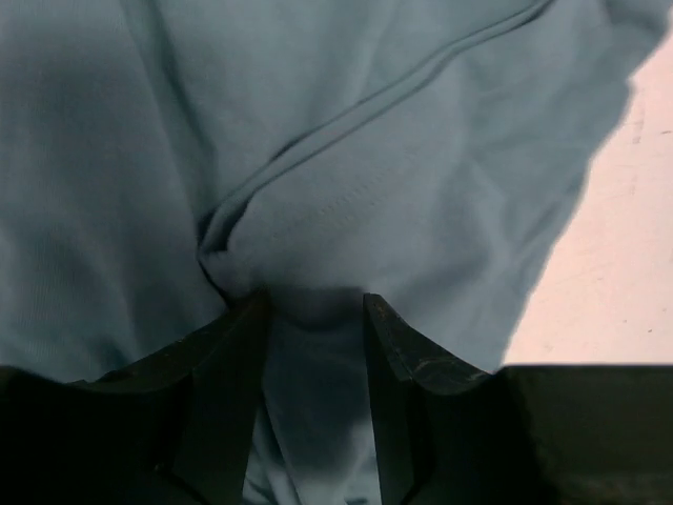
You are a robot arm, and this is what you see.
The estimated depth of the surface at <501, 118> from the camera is 17.6 cm.
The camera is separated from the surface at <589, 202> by 23.9 cm.
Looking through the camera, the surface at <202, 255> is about 13.3 cm away.
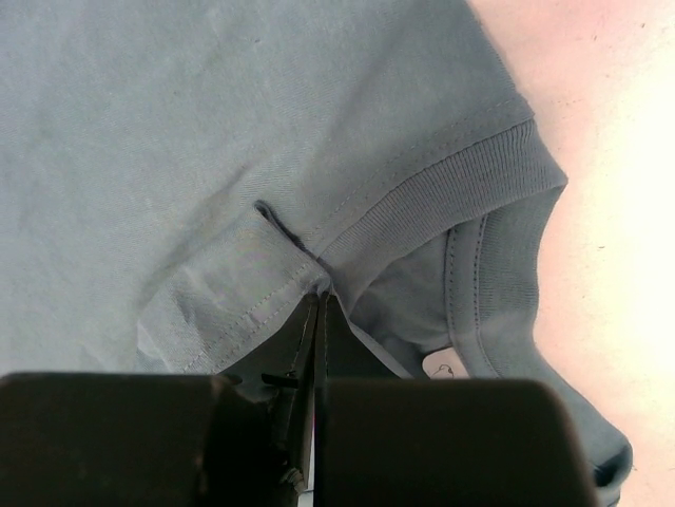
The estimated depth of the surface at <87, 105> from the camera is 12.9 cm.
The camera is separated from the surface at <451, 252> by 13.6 cm.
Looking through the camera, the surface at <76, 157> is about 13.9 cm away.
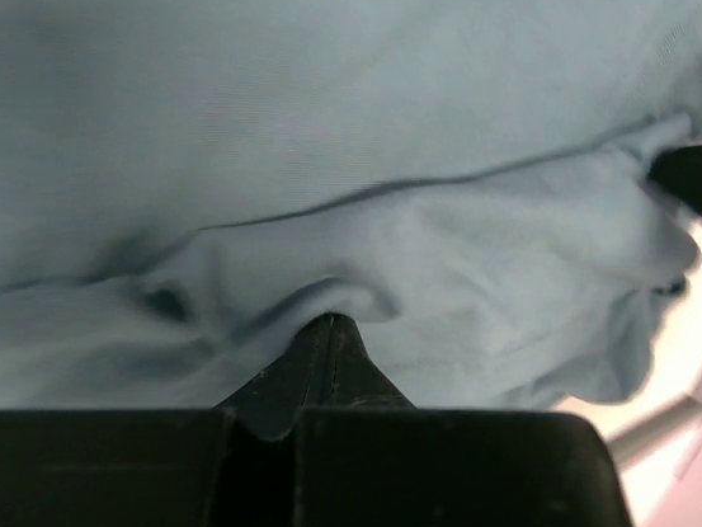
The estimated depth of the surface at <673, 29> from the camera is 17.9 cm.
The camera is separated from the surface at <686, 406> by 45.6 cm.
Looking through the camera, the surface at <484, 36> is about 14.0 cm away.
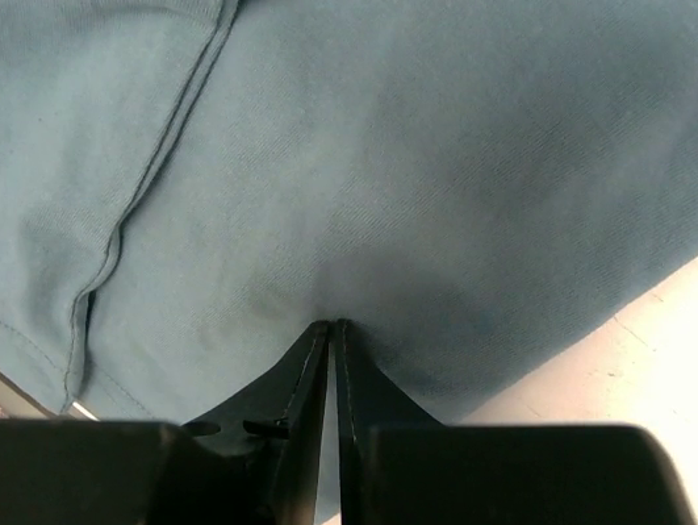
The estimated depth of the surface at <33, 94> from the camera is 15.3 cm.
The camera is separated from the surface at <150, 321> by 16.8 cm.
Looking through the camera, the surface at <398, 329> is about 13.8 cm away.
